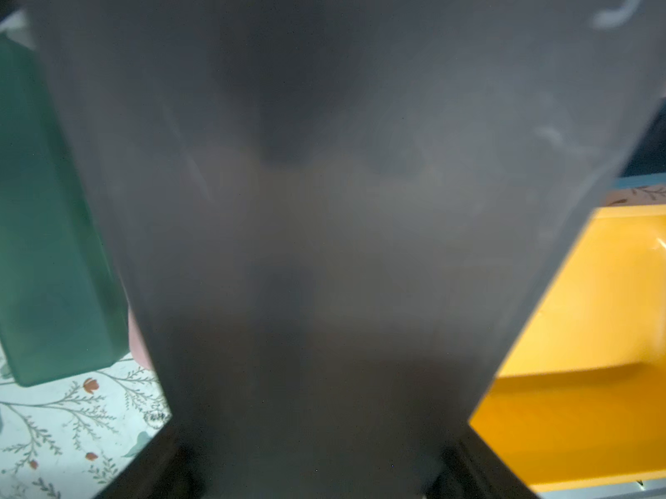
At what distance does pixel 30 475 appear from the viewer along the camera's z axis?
0.700ft

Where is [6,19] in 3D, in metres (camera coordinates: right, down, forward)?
(-0.205, -0.136, 0.163)

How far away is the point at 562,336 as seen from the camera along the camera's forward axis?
22.9cm

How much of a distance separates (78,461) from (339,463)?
28.4 cm

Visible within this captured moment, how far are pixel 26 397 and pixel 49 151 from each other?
181mm

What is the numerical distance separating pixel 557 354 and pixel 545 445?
6.5cm

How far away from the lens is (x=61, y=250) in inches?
6.76

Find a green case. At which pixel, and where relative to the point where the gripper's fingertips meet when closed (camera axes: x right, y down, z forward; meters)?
[27,216], offset (-0.189, -0.070, 0.071)

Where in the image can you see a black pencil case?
[329, 216]

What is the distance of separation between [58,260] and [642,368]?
444 millimetres

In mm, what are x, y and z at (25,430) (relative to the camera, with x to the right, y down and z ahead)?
(-243, 134, 208)

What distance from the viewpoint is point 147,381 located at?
0.213 m

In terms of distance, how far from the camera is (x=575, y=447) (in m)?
0.201

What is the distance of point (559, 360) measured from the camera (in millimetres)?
233

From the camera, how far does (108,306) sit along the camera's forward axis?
0.183m

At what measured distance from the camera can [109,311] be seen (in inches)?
7.20

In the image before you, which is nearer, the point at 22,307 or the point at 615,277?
the point at 22,307

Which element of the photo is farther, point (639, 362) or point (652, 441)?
point (639, 362)

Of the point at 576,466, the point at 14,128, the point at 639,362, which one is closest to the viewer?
the point at 14,128
